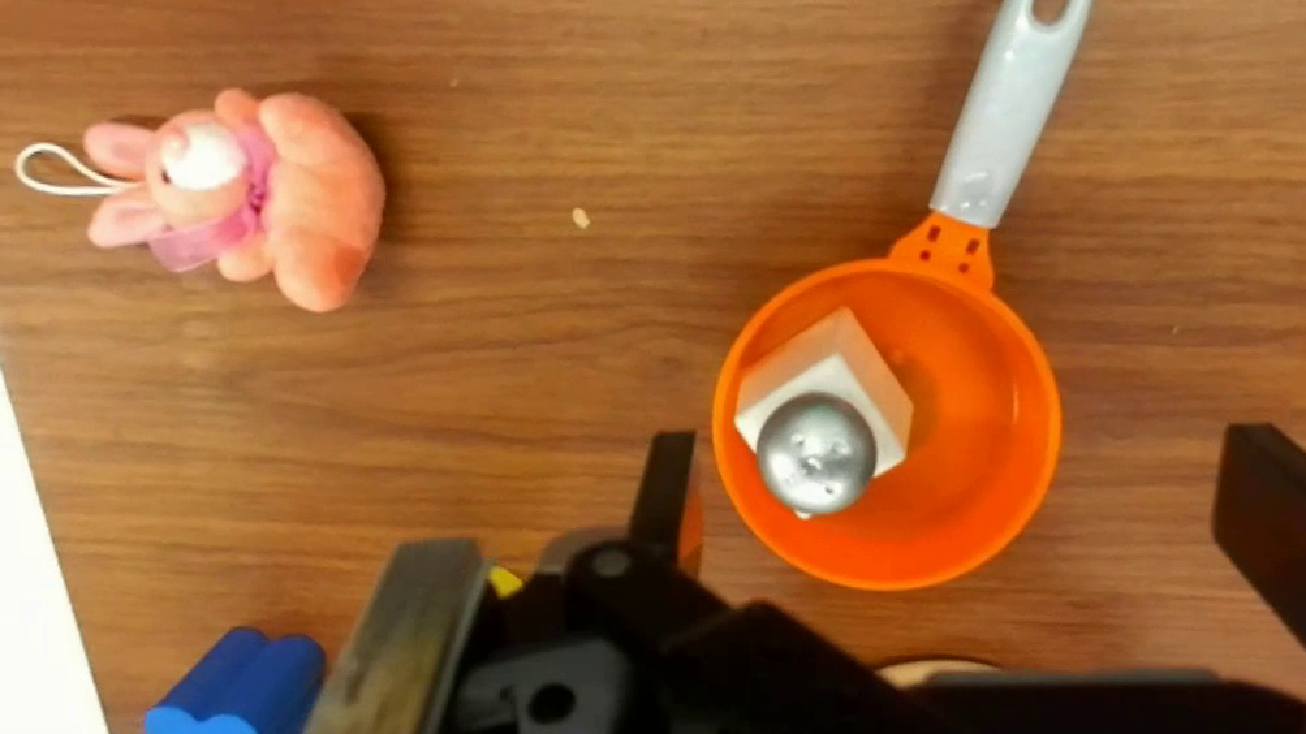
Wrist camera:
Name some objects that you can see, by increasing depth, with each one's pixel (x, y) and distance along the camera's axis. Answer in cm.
1. silver metal ball: [817, 453], 19.7 cm
2. white block: [835, 355], 21.4 cm
3. pink plush rabbit: [283, 185], 24.0 cm

